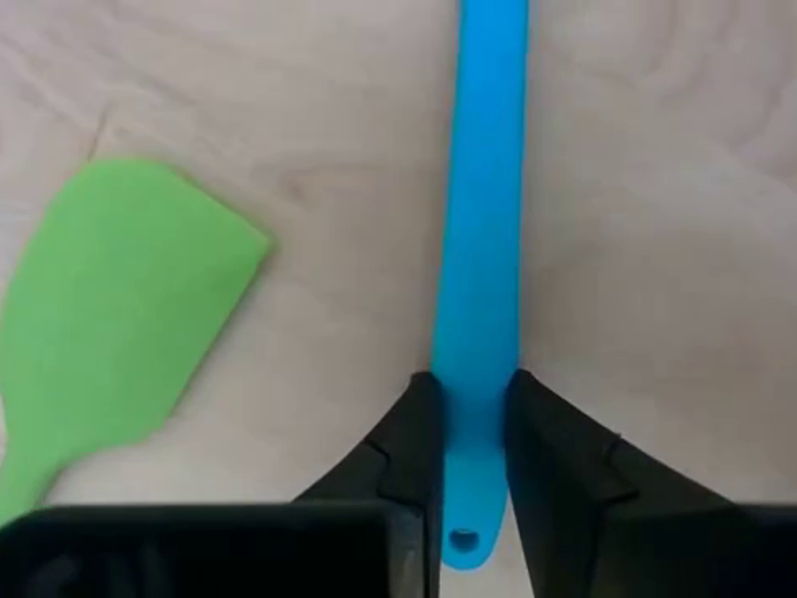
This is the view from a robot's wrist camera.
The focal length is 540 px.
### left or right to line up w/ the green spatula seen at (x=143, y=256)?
left

